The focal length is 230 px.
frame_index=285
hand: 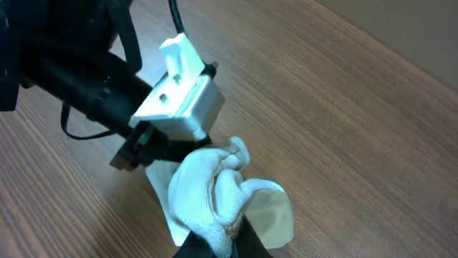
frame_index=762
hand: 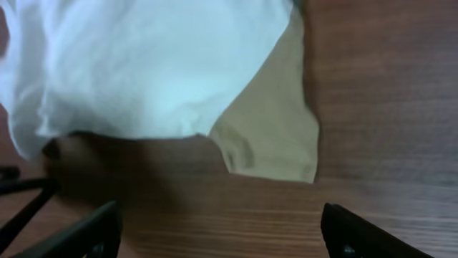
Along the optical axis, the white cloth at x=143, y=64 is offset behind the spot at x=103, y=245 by 15.0 centimetres.
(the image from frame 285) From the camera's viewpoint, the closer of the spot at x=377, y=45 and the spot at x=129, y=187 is the spot at x=129, y=187.
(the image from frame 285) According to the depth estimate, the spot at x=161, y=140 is 19.1 centimetres from the camera.
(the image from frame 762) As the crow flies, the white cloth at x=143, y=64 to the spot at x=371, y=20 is 20.1 centimetres.
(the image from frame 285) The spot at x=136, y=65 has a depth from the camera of 20.2 centimetres.
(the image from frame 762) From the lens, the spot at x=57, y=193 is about 30.1 centimetres away.
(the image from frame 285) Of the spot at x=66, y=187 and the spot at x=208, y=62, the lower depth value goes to the spot at x=66, y=187.
